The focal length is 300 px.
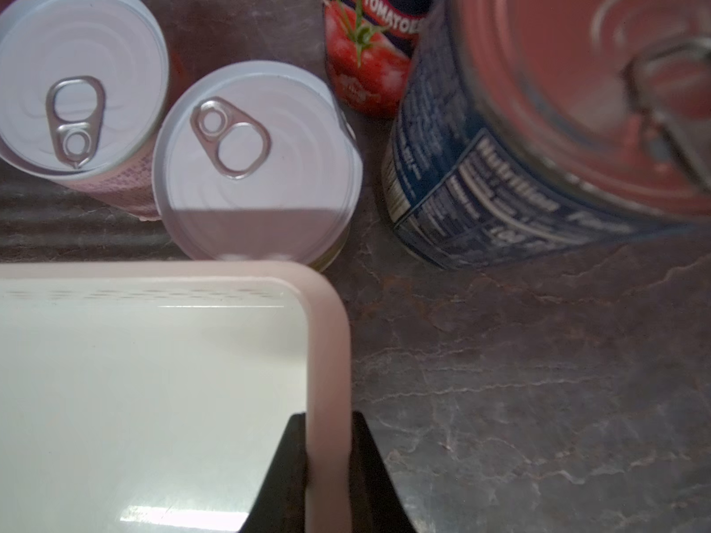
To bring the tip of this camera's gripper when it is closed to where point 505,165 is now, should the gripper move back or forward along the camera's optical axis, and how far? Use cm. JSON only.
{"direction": "back", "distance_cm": 2.9}

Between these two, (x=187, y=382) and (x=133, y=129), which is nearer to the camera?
(x=133, y=129)

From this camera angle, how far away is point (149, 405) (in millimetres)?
141

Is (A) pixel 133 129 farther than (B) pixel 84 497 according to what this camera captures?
No

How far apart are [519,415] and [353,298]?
0.10 metres

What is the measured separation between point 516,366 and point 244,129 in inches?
6.61

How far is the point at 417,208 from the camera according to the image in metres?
0.12

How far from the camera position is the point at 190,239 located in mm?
101

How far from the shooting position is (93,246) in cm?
15.3

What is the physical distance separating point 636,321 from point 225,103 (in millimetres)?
222

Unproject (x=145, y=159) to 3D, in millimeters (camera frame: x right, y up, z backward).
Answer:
(-83, 40, -110)

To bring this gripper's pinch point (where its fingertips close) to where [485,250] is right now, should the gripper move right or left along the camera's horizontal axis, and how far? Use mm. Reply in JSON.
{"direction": "right", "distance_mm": 52}

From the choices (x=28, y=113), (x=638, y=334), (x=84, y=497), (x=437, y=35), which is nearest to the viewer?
(x=437, y=35)

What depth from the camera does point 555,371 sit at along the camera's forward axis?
0.17 meters

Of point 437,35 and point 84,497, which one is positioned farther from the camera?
point 84,497

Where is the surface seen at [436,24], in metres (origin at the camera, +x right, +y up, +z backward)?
(0.018, 0.052, -0.070)

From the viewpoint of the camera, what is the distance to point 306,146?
0.11m

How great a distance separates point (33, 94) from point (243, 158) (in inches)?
3.37

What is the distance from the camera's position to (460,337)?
166mm

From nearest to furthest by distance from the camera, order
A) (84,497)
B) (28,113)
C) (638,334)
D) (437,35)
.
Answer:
(437,35) → (28,113) → (84,497) → (638,334)

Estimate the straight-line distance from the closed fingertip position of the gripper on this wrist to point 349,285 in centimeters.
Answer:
7.9

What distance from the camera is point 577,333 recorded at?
171 millimetres

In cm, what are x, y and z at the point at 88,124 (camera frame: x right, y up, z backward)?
(-10.0, 5.0, -10.1)

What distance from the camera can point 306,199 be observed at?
4.11 inches

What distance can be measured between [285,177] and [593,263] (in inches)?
6.70

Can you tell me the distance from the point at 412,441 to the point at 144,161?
0.17m

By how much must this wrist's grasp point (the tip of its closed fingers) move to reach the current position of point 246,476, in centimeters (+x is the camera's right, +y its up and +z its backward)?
(-4.4, -4.7, -4.8)
